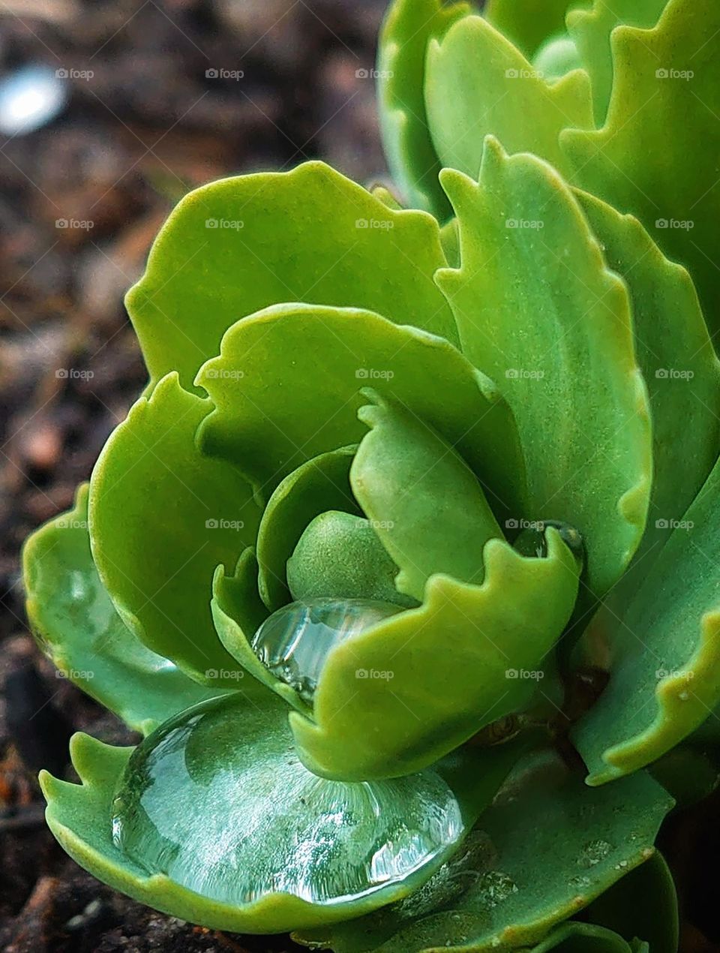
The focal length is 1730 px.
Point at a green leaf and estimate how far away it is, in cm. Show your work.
Location: (208, 770)
Edge pixels: (48, 808), (470, 823)
Size in pixels = √((470 - 48)² + (823 - 808)²) = 422 px
Real size ≈ 1.3 cm
Distance from the camera = focal length · real size / size in pixels = 1730 · 1.3 / 422 = 5.3 cm
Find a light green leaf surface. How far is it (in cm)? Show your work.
Location: (554, 352)
Edge pixels: (490, 142), (619, 576)
Size in pixels = √((619 - 490)² + (576 - 142)²) = 453 px
Real size ≈ 1.4 cm
Distance from the camera = focal length · real size / size in pixels = 1730 · 1.4 / 453 = 5.3 cm
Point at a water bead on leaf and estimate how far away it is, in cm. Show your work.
Location: (270, 816)
Edge pixels: (118, 790), (455, 842)
Size in pixels = √((455 - 118)² + (842 - 790)²) = 341 px
Real size ≈ 1.1 cm
Distance from the camera = focal length · real size / size in pixels = 1730 · 1.1 / 341 = 5.6 cm
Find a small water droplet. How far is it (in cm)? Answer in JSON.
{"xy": [311, 636], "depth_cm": 5.1}
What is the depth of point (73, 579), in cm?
6.6
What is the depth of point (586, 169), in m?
0.06
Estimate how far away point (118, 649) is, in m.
0.07
